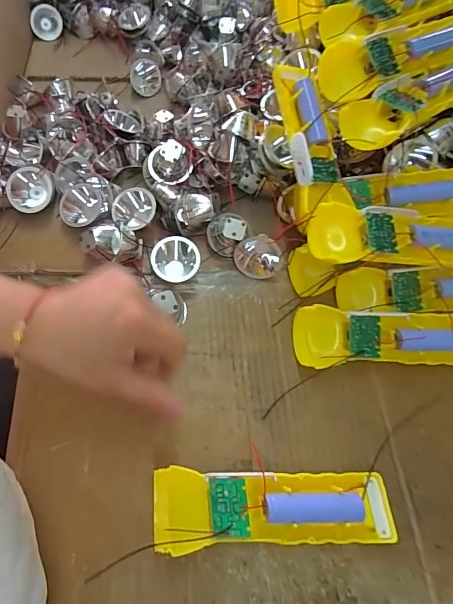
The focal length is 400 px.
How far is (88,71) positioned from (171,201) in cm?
27.8

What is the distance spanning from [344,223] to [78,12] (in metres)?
0.471

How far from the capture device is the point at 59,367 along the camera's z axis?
9.31 inches

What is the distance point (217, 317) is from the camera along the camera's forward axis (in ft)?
1.216

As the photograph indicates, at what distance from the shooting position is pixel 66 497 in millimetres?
293

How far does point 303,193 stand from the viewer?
345mm

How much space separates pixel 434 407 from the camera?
13.85 inches

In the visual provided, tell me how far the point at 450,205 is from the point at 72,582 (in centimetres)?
41.8

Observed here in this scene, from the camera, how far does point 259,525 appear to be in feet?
0.935

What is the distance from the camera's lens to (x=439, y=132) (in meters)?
0.380

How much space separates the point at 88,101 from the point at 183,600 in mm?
447

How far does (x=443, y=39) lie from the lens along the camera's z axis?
1.190 feet

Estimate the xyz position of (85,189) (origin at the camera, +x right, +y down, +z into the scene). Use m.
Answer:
(-0.141, -0.111, 0.365)

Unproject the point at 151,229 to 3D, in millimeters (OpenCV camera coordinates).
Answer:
(-77, -72, 379)

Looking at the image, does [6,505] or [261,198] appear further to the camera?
[261,198]

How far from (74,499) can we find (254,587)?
0.447 ft

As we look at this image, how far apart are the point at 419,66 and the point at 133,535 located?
0.446 metres

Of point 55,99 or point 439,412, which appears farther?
point 55,99

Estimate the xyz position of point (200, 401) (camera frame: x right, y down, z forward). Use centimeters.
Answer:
(-2.6, 8.1, 33.9)

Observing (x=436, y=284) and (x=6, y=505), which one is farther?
(x=436, y=284)

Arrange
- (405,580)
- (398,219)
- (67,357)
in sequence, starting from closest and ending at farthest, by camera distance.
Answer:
(67,357), (405,580), (398,219)

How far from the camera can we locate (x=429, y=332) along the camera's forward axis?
34.7 centimetres

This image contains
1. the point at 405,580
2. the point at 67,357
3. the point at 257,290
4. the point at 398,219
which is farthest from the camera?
the point at 257,290
